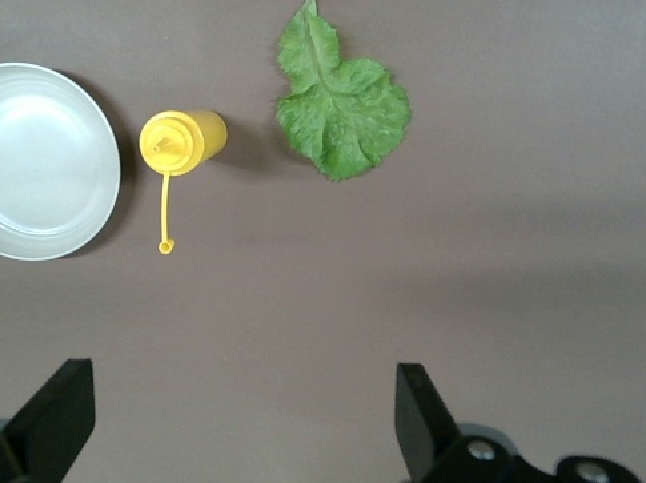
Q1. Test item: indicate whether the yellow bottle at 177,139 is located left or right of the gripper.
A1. left

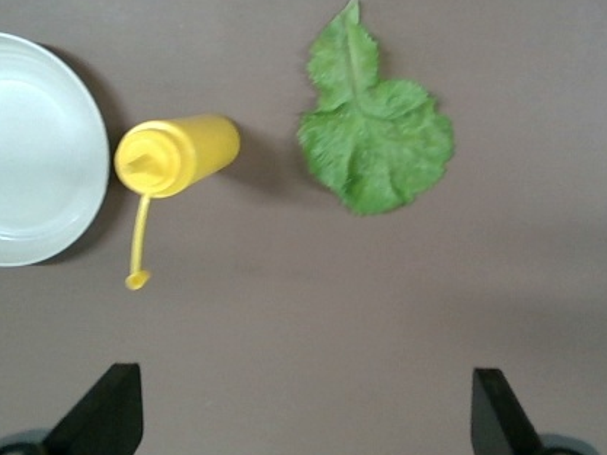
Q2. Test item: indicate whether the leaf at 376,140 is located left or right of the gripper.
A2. right

